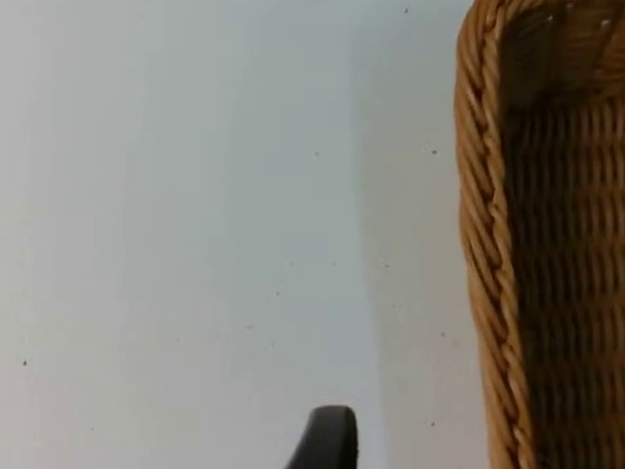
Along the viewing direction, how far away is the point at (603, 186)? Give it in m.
About 0.331 meters
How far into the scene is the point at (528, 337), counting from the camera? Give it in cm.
About 32.3 centimeters
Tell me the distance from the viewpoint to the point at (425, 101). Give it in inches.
About 13.6 inches
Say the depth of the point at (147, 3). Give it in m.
About 0.340 meters
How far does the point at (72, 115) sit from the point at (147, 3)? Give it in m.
About 0.056 meters
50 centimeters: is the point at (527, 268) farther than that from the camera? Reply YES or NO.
NO
